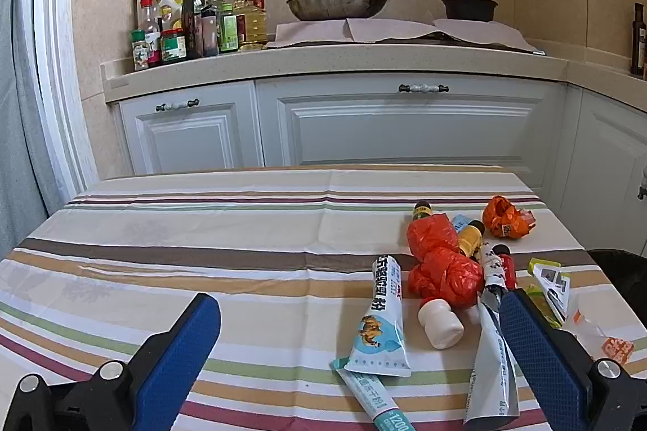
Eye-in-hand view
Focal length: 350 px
Prompt: I'm trying to figure out which is smaller in real life, the small white bottle located at (440, 323) or the orange wrapper located at (505, 216). Which is it?
Options: the small white bottle | the orange wrapper
Response: the small white bottle

Prompt: Vertically in the frame, which direction is the orange wrapper located at (505, 216) from the flat toothpaste-style tube located at (382, 323): down or up?
Options: up | down
Response: up

Prompt: Depth check: is the orange wrapper located at (505, 216) closer to or farther from the camera than the small white bottle located at (440, 323) is? Answer closer or farther.
Options: farther | closer
Response: farther

Prompt: The orange wrapper located at (505, 216) is the target. Does the teal box located at (387, 418) need to go farther from the camera or closer to it to reach it? Answer with one word.
Options: farther | closer
Response: farther

Prompt: Versus the orange wrapper located at (505, 216), is the flat toothpaste-style tube located at (382, 323) further right or further left in the image?
Options: left | right
Response: left

